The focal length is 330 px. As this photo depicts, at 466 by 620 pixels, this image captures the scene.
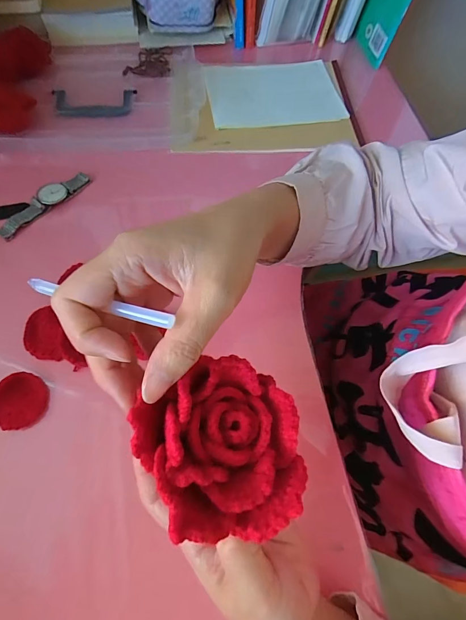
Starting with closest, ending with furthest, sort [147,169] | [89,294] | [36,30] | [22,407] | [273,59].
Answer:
[89,294]
[22,407]
[36,30]
[273,59]
[147,169]

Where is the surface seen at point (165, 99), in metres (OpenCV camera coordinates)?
(-0.093, -0.291, 0.436)

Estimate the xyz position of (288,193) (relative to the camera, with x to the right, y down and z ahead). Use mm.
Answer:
(38, -82, 230)

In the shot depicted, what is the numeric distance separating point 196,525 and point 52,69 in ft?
1.924

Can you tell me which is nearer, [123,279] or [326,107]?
[123,279]

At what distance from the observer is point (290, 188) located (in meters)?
0.233

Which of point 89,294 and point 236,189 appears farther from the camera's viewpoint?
point 236,189

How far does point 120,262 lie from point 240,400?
9.8 centimetres

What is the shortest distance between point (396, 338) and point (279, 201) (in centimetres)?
25.8

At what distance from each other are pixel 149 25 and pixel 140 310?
0.555m

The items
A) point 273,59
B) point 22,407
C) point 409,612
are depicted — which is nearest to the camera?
point 22,407

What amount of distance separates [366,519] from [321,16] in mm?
723

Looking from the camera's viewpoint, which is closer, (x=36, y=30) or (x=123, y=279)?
(x=123, y=279)

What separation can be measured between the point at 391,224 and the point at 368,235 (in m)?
0.020

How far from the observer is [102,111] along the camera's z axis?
1.388 feet

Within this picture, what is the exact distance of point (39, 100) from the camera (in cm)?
41.0

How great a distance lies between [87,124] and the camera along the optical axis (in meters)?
0.405

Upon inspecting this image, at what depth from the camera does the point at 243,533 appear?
0.534ft

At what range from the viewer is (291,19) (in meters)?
0.484

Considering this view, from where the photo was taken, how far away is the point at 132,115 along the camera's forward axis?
1.388 ft

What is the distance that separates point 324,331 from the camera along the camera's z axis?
54.6cm

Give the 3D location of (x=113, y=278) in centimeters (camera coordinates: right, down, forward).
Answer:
(-5.8, -1.6, 15.7)

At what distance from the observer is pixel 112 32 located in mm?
470
